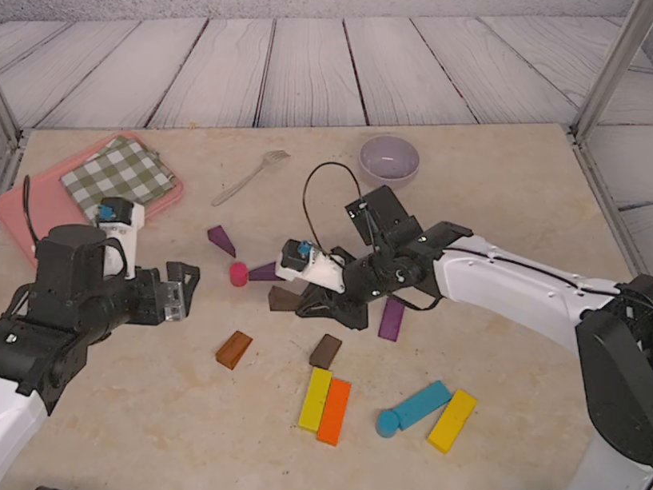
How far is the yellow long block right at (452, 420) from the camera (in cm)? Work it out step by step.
Edge pixels: (437, 449), (466, 390)
Actual span: about 9.3 cm
Span in the image = sqrt((466 - 437)^2 + (449 - 390)^2) = 66 px
Focal length: about 600 px
Depth = focal length * actual span / span in the image = 600 * 9.3 / 66 = 84.5 cm
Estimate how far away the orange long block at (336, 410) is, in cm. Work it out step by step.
Edge pixels: (327, 442), (344, 379)
Actual span: about 9.0 cm
Span in the image = sqrt((344 - 327)^2 + (442 - 379)^2) = 65 px
Depth = focal length * actual span / span in the image = 600 * 9.0 / 65 = 83.1 cm
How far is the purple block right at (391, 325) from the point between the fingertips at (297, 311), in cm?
18.0
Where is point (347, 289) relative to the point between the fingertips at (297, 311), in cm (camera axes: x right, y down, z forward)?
6.0, -4.6, -8.0
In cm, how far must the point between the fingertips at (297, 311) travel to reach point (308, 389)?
12.1
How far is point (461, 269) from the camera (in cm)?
62.8
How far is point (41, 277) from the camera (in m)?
0.571
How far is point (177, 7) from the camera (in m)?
1.066
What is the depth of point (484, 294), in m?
0.597
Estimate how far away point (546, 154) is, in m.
1.201
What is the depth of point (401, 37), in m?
1.114
